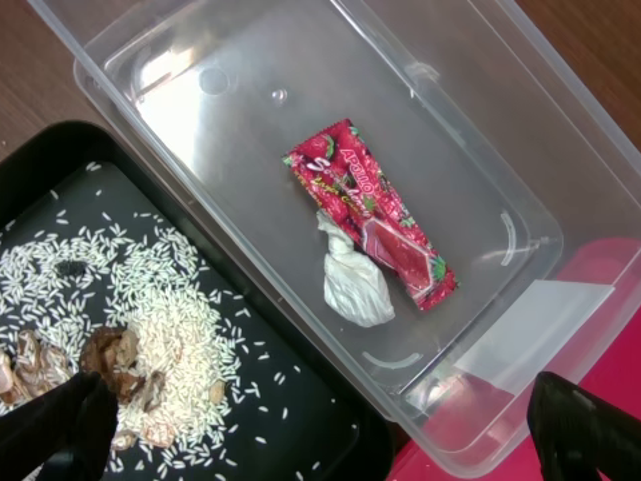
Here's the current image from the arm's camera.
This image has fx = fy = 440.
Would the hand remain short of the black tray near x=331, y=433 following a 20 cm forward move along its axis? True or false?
false
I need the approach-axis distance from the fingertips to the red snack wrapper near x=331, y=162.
20.3 cm forward.
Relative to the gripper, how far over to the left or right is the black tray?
Estimate: 0.6 cm right.
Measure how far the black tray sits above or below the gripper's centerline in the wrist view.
16.0 cm down relative to the gripper axis.
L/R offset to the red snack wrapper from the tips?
Roughly 0.6 cm right.
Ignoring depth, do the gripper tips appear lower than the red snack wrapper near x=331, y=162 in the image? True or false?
True.
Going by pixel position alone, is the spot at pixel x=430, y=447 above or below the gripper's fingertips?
In the photo, the spot at pixel x=430, y=447 is below the gripper's fingertips.
